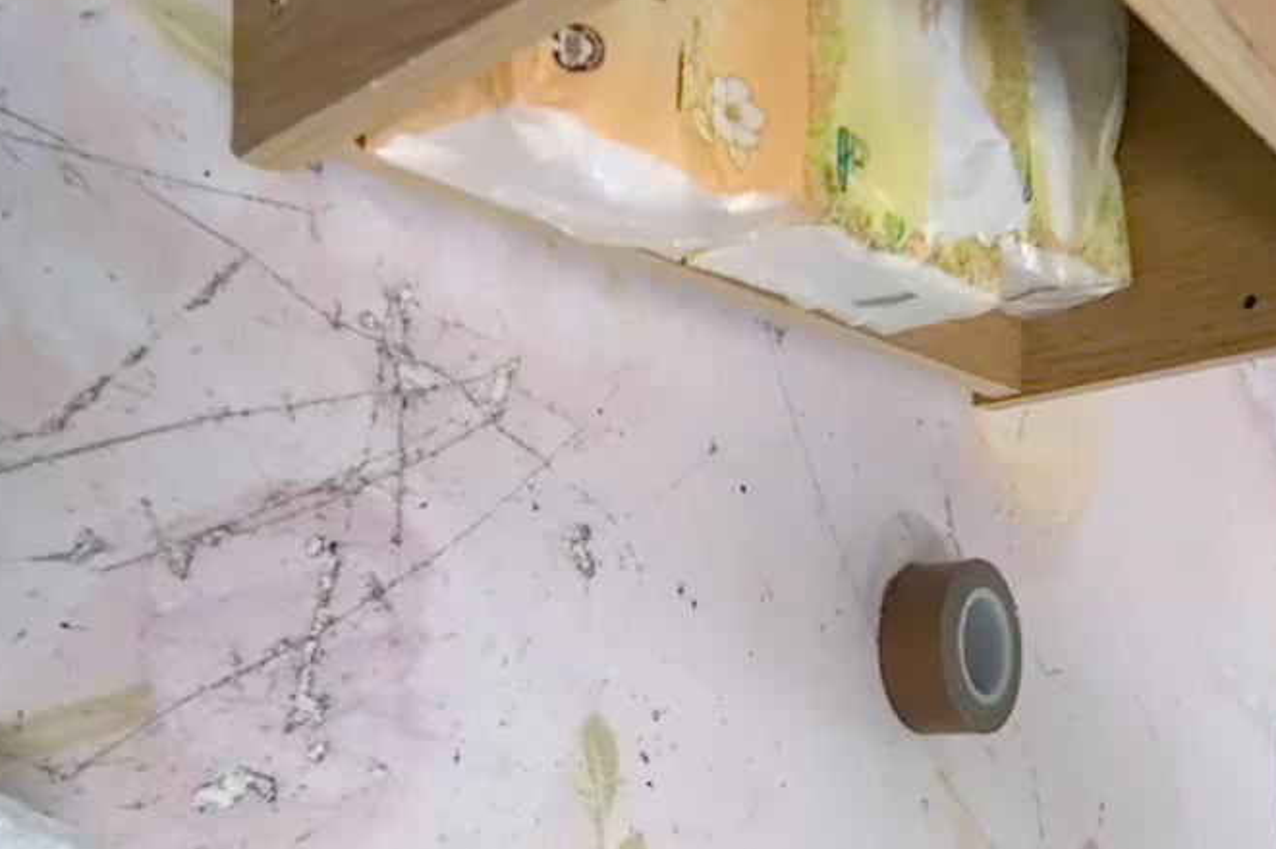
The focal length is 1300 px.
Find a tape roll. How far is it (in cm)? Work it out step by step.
Position in the image: (956, 635)
Endpoints: (946, 563), (954, 732)
Apparent size = sqrt((954 - 946)^2 + (732 - 563)^2) = 169 px
Actual size: about 5.3 cm
Distance = focal length * actual size / apparent size = 1300 * 5.3 / 169 = 40.8 cm
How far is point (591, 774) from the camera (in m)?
0.337
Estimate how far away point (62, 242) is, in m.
0.243
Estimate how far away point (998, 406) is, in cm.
50.5
